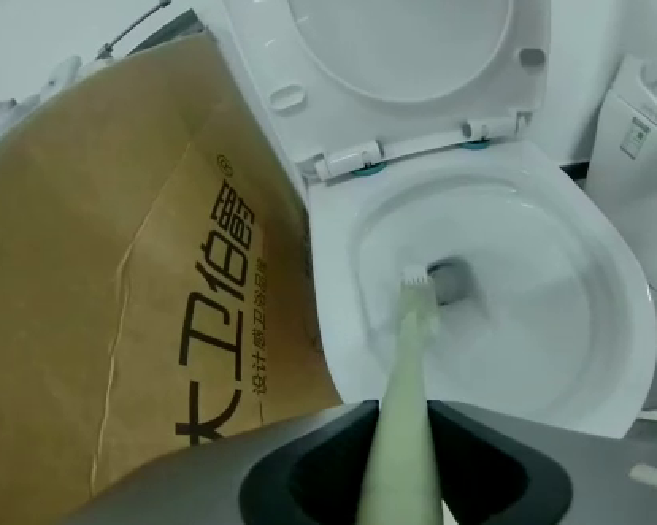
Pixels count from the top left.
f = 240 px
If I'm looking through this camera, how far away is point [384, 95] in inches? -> 9.7 inches
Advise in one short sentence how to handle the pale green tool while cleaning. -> Keep a firm grip on its handle and press the bristles gently against the surface being scrubbed.
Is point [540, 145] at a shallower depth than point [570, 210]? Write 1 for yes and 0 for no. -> 0
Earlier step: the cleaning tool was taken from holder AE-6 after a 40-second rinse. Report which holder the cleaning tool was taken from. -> The cleaning tool was taken from holder AE-6.
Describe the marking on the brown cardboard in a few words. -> Black printed Chinese characters
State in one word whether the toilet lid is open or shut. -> Open
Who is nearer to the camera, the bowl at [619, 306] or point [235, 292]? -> the bowl at [619, 306]
